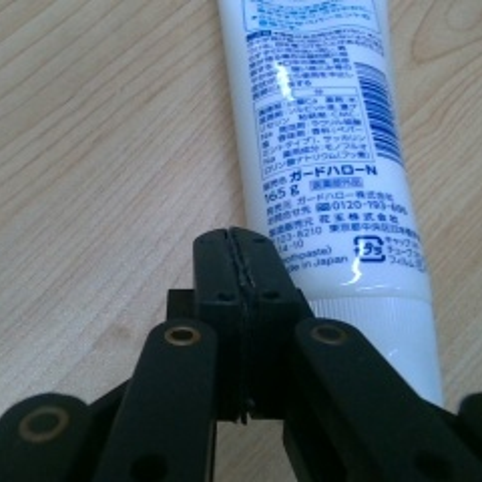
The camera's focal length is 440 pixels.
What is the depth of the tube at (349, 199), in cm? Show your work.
Real size ≈ 3.9 cm
Edge pixels: (248, 215), (409, 190)
Size in the image = √((409 − 248)² + (215 − 190)²) = 163 px
Depth = focal length × real size / size in the image = 440 × 3.9 / 163 = 10.5 cm
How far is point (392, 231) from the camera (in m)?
0.095
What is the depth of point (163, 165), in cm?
13.8
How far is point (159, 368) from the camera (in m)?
0.064
